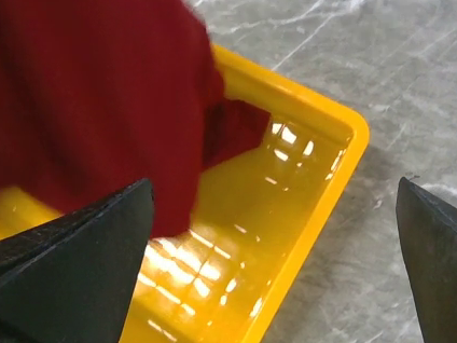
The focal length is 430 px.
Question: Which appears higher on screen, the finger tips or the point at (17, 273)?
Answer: The finger tips.

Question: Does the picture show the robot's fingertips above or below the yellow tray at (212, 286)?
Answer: Above.

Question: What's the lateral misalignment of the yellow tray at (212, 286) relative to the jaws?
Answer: Left 5.9 centimetres.

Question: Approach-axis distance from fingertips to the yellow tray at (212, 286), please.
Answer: 5.3 centimetres.

